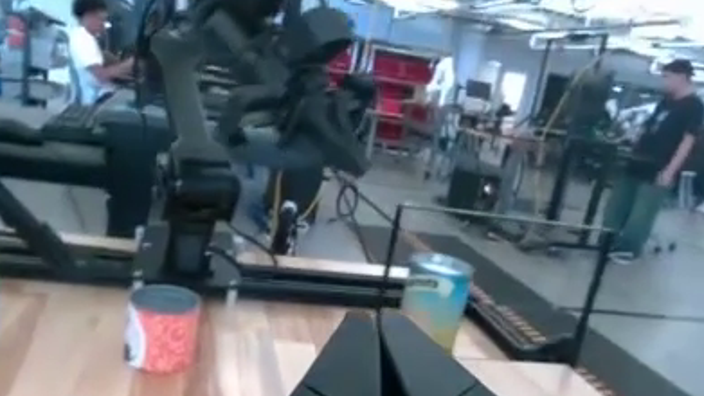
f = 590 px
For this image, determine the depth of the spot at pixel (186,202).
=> Somewhere near 0.64 m.
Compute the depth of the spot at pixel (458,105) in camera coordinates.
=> It's about 4.84 m away.
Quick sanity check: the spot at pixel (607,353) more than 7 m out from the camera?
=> no
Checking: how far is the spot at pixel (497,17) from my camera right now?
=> Its depth is about 4.76 m.
